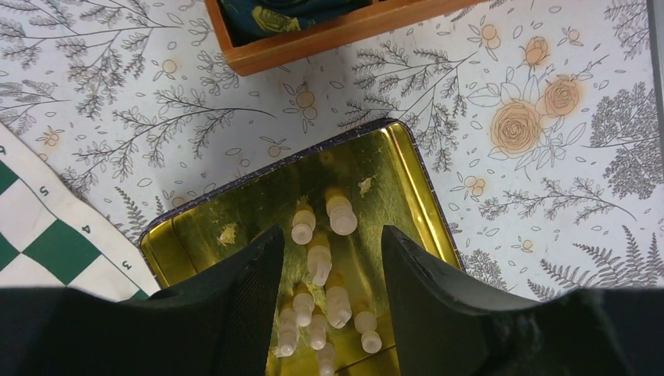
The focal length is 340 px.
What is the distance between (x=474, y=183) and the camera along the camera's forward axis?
255mm

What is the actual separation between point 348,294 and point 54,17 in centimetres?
27.5

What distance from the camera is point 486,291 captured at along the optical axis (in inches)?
3.02

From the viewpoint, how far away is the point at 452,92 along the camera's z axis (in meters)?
0.243

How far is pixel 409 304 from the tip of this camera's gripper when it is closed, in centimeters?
6.0

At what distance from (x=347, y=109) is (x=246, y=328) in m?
0.181

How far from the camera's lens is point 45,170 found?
0.756 ft

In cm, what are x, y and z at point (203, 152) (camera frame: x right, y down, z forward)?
(-9.2, -2.8, 23.8)

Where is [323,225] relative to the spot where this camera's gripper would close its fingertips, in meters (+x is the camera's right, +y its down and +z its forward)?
(-0.008, 0.006, 0.099)

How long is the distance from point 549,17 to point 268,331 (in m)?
0.275

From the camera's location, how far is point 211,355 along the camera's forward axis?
0.063m

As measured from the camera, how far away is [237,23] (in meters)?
0.181

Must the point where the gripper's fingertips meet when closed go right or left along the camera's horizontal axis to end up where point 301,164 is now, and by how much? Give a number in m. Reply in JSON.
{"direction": "left", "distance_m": 0.023}

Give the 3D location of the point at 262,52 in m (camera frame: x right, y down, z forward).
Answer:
(-0.039, -0.076, 0.183)

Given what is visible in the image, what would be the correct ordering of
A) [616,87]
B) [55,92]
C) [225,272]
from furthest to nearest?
[616,87] > [55,92] > [225,272]

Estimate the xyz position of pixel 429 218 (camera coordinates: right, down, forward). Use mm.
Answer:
(70, 19, 251)

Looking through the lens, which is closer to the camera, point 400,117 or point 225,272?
point 225,272

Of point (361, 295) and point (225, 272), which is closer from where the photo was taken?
point (225, 272)

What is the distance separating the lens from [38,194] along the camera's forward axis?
9.14 inches

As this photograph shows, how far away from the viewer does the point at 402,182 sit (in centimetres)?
24.7

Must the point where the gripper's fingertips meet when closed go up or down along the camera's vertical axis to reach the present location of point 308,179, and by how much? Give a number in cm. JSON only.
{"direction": "up", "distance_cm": 2.7}

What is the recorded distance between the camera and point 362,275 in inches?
10.17

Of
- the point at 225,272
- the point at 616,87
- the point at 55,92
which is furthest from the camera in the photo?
the point at 616,87

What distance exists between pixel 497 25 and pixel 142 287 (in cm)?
31.9

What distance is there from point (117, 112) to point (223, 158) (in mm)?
77

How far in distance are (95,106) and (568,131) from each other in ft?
1.119
